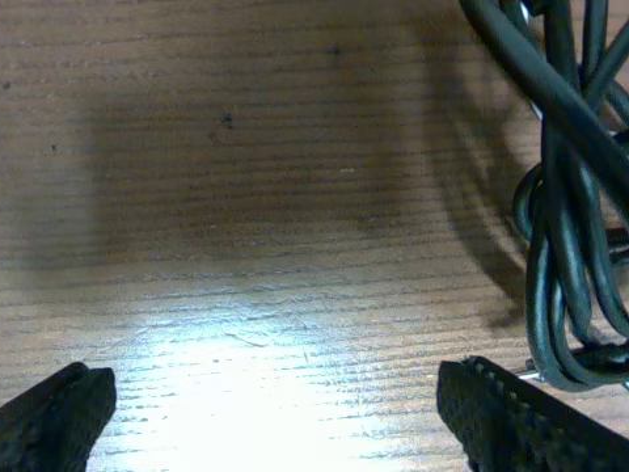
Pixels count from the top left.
Depth to the point at (628,213), please. In mm, please.

81 millimetres.

Which sits further from the lens, the point at (305,85) or the point at (516,438)?

The point at (305,85), it's more distant.

Depth-wise, the point at (425,403) or the point at (24,32): which comes first?

The point at (24,32) is closer.

What's the distance to the point at (157,279) from the camera position in mm?

Depth: 127 millimetres.

Please tell me the depth of the point at (330,226) as seen from the camera. In mm, please.

Somewhere near 135 millimetres.

Distance between the point at (305,85) and the point at (24,32) please
In mm, please.

I get 81 millimetres.

